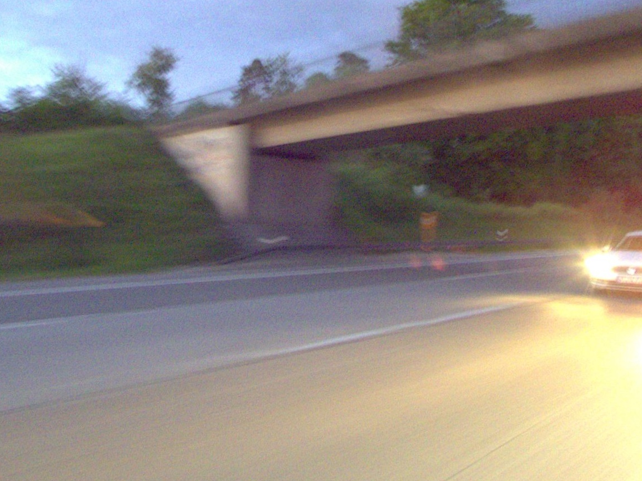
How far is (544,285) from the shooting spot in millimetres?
15037

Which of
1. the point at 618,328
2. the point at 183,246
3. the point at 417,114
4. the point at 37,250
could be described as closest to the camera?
the point at 618,328

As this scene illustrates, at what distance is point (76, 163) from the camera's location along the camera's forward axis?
22.1 metres

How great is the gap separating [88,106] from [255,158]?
3852 centimetres

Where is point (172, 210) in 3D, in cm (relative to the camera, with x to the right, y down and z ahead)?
(-585, -115, 2120)

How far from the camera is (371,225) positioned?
102 feet

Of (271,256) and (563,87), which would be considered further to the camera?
(271,256)

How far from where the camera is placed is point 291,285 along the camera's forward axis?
45.4 feet

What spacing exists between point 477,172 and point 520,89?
47.9 metres

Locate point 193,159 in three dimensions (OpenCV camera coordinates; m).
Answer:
(-5.95, -3.64, 25.33)

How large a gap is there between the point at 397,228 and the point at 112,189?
19.0 meters

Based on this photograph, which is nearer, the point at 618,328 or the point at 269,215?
the point at 618,328

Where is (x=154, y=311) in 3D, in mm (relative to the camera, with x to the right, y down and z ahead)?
(-2874, 1179, 9308)

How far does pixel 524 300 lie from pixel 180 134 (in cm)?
1889

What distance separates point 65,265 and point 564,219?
51972 mm

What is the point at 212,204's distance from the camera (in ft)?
77.1

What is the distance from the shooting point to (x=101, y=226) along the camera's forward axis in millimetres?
19995

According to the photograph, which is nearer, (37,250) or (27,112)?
(37,250)

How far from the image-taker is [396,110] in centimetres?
1940

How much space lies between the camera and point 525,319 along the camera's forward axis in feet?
30.8

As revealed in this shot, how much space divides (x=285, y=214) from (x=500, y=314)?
16.4 meters

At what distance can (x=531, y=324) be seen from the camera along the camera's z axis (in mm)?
9016

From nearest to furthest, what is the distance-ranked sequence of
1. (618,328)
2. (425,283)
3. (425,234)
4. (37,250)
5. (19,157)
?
(618,328) < (425,283) < (37,250) < (19,157) < (425,234)
